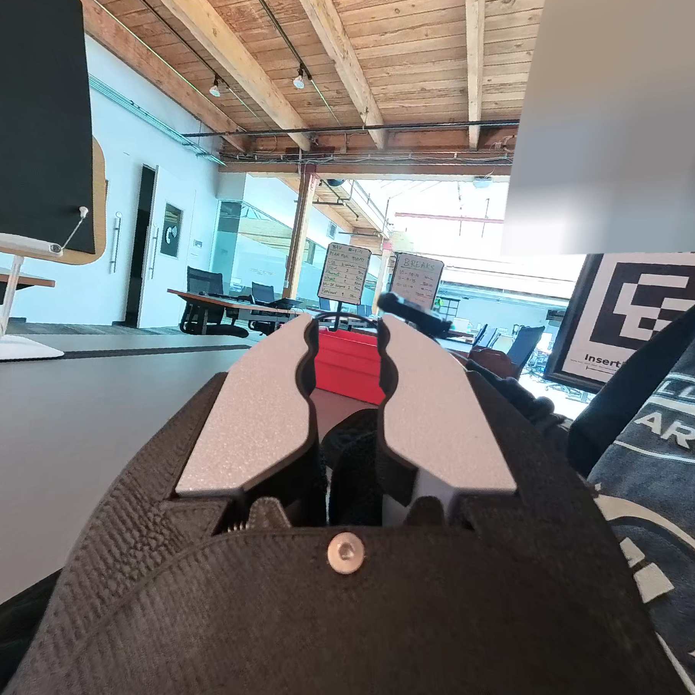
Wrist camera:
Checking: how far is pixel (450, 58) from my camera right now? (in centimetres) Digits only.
295.9
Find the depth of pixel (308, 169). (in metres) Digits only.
4.912
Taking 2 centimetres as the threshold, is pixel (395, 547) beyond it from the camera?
Yes.
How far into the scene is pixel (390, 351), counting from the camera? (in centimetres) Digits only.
10.2
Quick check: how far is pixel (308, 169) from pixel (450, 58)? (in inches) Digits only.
100.3
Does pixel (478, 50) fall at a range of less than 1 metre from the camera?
No.
